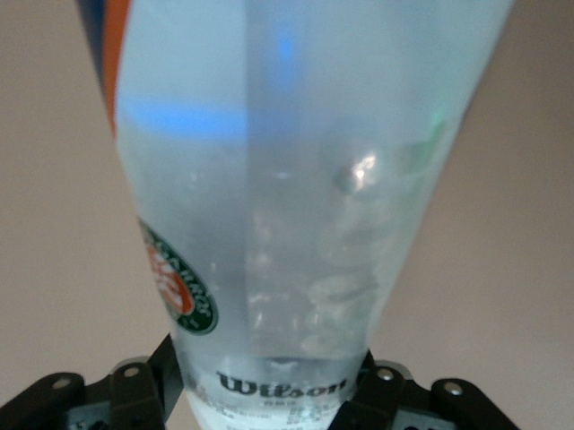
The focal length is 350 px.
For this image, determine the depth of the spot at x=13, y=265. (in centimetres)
23.2 centimetres

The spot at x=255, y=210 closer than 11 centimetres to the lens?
Nope

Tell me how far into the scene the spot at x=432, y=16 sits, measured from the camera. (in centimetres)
15.6 centimetres

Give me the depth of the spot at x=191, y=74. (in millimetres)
165 millimetres

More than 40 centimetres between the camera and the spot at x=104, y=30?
Nope

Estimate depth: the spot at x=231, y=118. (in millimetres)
180 millimetres

